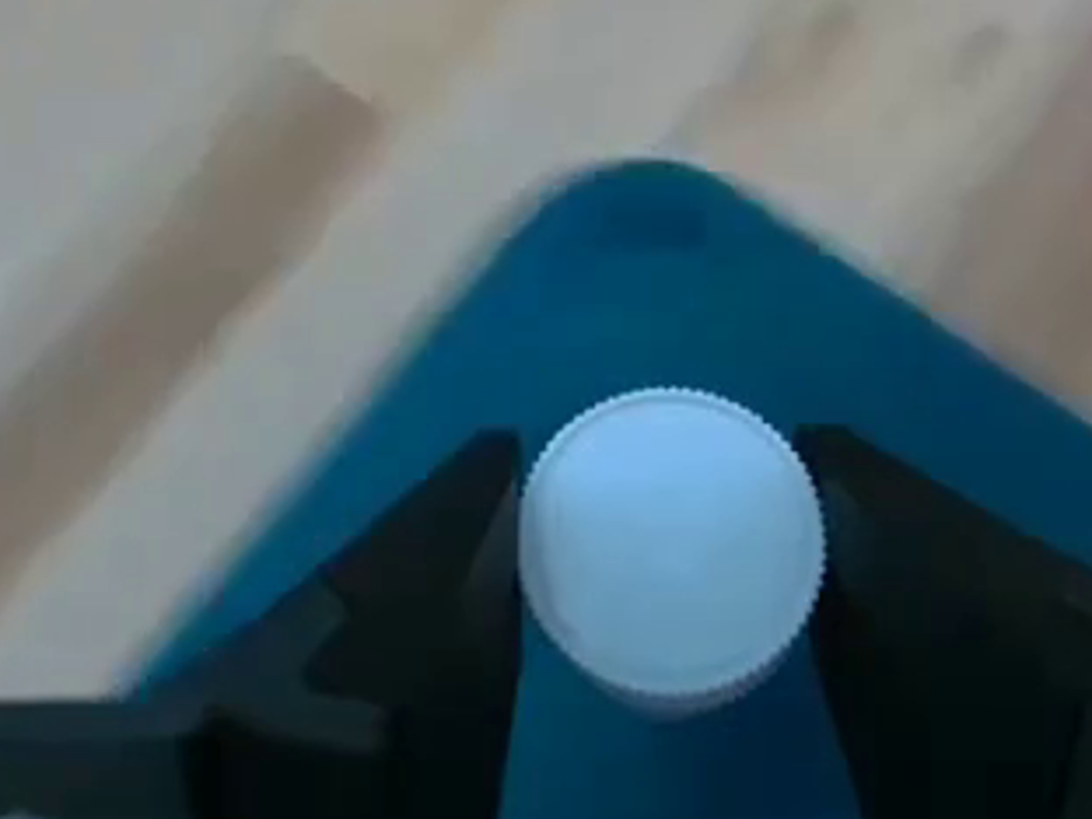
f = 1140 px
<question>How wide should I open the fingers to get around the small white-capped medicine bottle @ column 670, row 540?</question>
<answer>I'd say 24 mm.</answer>
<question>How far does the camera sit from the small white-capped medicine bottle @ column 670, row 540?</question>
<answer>Depth: 92 mm.</answer>
